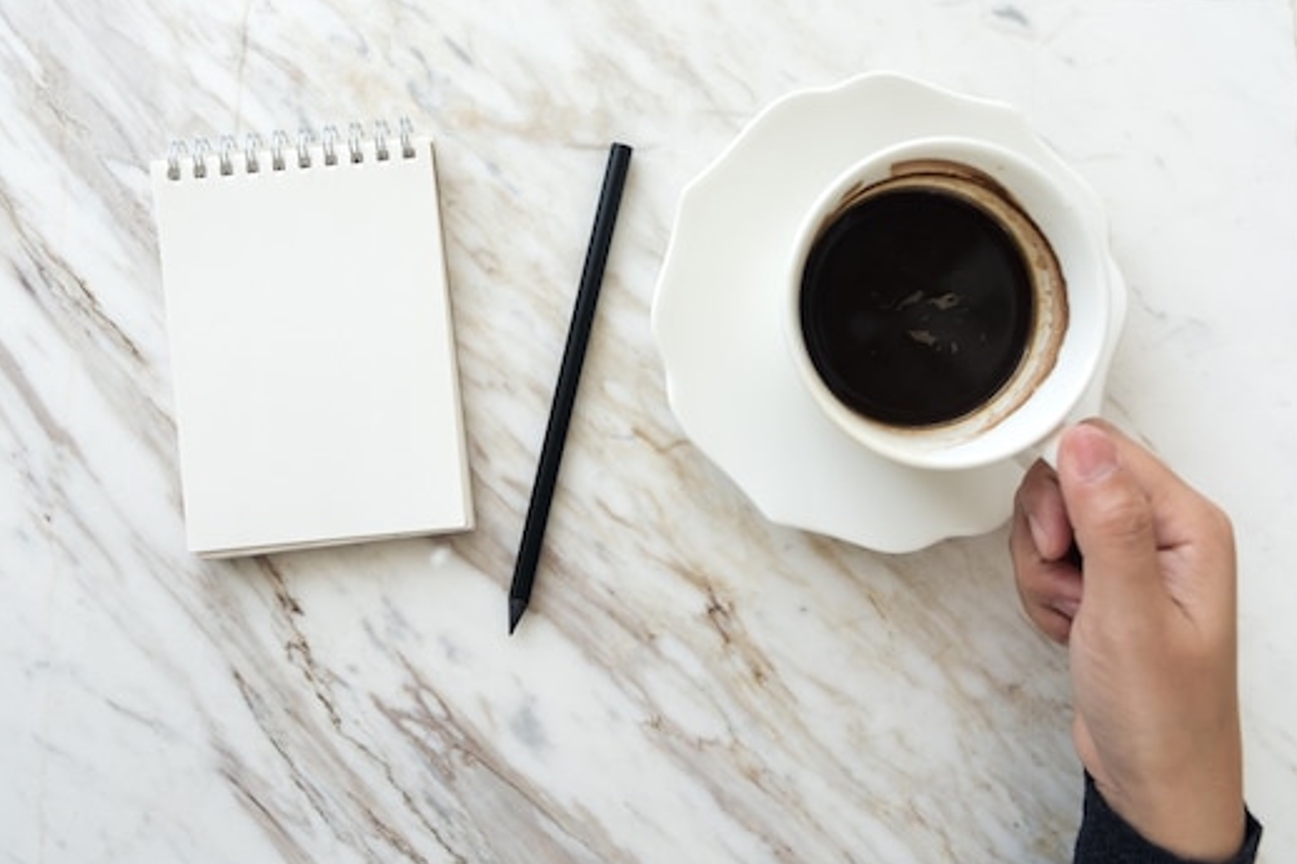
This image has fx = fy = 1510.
Question: How long would the black pencil be if I held it up to a ruler?
Answer: 0.179 m

Question: Give an estimate of the overall length of the spiral notebook.
Answer: 0.147 m

Question: Do you know how wide the white saucer is?
Answer: 0.156 m

Question: Width across the spiral notebook, please.
Answer: 0.101 m

Question: Could you tell me the width of the white coffee cup?
Answer: 0.105 m

